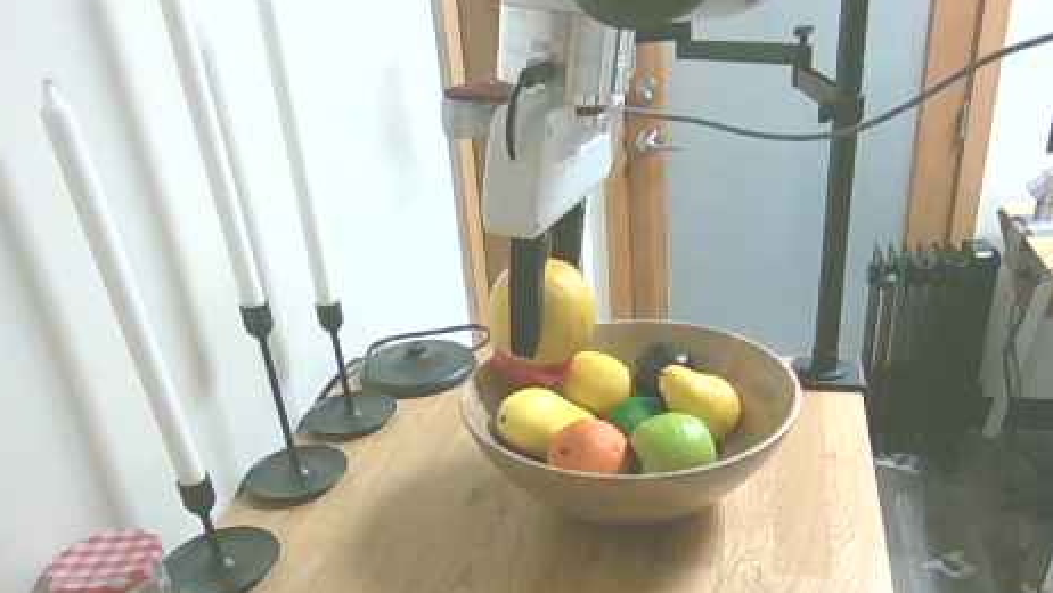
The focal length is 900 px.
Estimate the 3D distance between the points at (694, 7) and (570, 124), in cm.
13.4
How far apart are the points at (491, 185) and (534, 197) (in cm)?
2.8
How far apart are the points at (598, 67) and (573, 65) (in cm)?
1.7
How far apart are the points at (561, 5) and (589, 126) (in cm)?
10.2
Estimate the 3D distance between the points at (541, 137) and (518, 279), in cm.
11.5
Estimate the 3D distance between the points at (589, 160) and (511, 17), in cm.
11.5
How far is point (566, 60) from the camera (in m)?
0.553
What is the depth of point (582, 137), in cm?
61.9
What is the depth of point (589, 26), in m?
0.545
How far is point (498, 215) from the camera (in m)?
0.548
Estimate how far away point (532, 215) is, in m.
0.543
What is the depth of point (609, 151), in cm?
69.1
